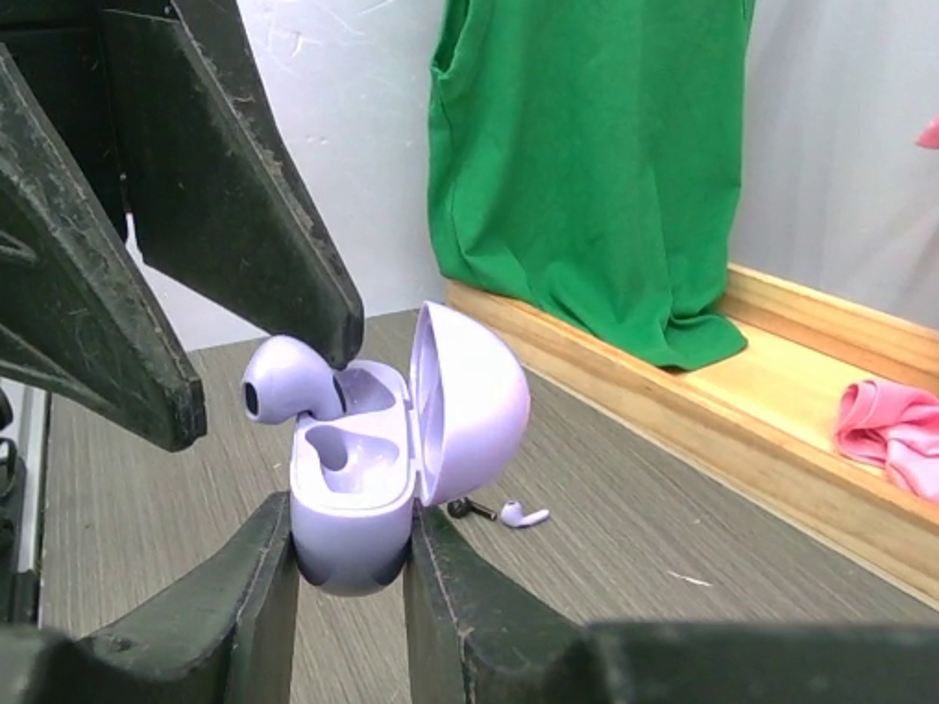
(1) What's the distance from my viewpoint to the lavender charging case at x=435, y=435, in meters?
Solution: 0.114
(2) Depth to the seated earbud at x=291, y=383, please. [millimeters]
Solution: 125
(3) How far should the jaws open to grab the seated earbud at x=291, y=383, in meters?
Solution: 0.016
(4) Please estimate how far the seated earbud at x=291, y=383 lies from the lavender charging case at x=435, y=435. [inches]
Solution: 1.1
